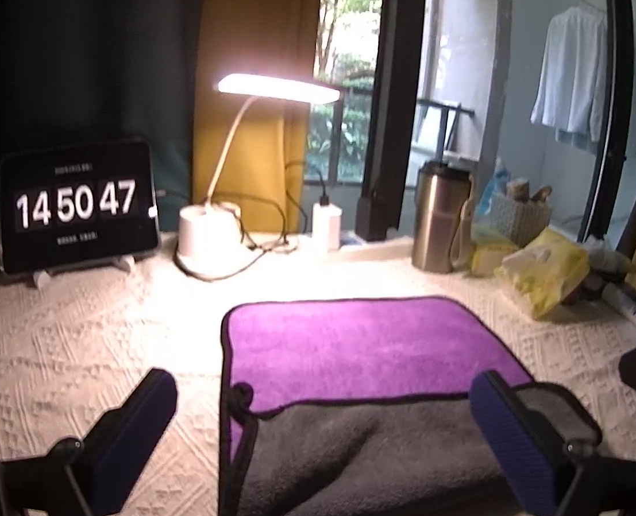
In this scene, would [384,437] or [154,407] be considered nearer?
[154,407]

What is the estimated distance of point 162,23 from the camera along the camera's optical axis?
387 mm

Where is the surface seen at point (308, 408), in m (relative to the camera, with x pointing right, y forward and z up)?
(-0.007, 0.240, -0.110)

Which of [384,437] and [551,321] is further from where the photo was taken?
[551,321]

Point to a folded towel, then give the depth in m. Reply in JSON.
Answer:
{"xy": [358, 397], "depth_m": 0.274}

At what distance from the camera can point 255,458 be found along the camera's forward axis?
0.188 meters

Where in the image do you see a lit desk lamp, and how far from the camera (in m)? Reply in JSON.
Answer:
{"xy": [208, 242], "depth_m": 0.469}

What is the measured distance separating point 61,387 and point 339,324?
288mm

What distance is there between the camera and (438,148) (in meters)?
2.256

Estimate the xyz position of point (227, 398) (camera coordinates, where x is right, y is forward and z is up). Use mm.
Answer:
(-72, 256, -110)

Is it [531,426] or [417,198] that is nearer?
[531,426]

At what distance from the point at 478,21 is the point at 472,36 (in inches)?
5.20

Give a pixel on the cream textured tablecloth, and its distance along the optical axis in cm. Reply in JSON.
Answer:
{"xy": [53, 357], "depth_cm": 25.8}

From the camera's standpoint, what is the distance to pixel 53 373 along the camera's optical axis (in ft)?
0.788

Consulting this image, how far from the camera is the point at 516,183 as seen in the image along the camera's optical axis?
0.551 metres

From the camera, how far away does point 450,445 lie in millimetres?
219

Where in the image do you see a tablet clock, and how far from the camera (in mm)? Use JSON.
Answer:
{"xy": [79, 210], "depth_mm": 410}

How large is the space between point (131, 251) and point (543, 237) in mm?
584

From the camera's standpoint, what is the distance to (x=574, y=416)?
22.1 cm

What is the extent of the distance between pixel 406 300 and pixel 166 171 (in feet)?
1.327

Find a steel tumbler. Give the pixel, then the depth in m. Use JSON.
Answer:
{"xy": [438, 225], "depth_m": 0.493}

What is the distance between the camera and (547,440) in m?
0.066
